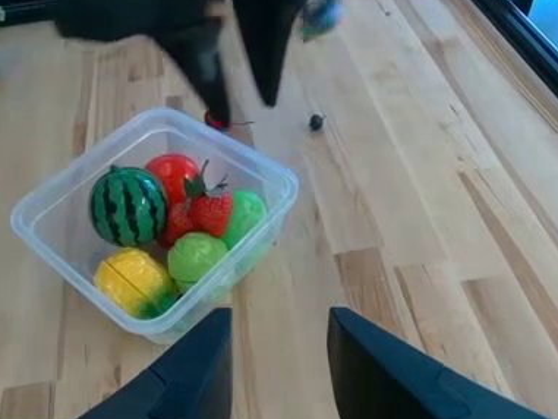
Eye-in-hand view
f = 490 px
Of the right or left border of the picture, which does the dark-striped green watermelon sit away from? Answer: Right.
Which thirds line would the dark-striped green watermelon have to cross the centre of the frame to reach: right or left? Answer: Right.
